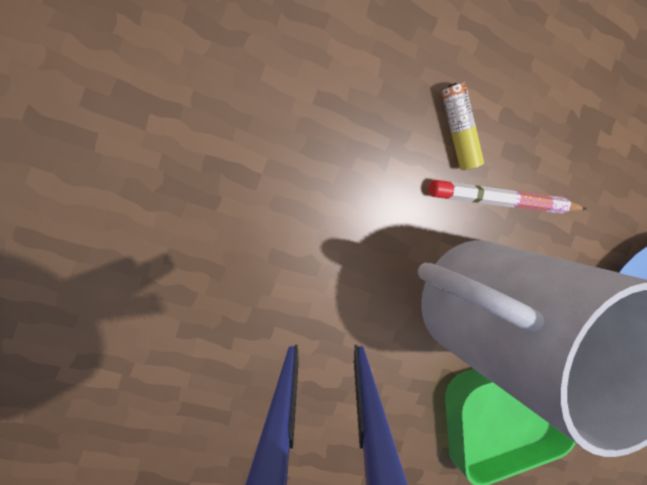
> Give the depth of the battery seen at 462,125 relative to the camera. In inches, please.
Depth: 9.6in.
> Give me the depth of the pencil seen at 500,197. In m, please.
Its depth is about 0.262m.
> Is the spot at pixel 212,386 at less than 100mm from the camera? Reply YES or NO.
NO
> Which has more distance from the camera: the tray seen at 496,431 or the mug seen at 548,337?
The tray is the farther one.
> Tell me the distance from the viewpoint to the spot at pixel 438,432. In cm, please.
Approximately 29.1cm.
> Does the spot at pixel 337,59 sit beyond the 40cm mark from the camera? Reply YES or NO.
NO
